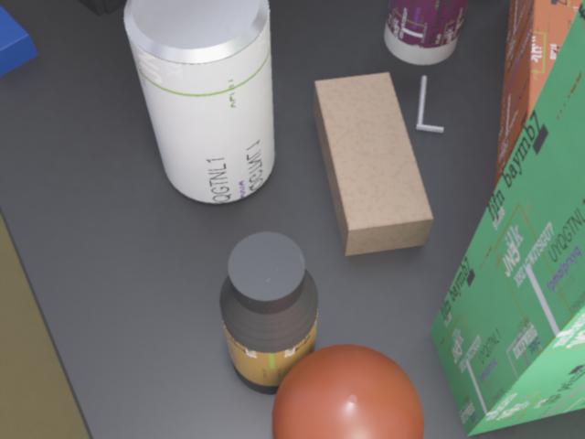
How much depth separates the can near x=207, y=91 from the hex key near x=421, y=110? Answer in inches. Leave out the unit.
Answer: 4.6
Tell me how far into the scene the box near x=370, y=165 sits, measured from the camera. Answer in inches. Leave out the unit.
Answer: 14.9
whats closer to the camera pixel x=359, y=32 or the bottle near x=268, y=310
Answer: bottle near x=268, y=310
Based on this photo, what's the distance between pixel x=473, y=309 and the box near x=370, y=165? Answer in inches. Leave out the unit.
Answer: 4.6
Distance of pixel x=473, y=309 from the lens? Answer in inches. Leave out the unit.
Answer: 11.4
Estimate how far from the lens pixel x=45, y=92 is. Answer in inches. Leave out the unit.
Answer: 17.5
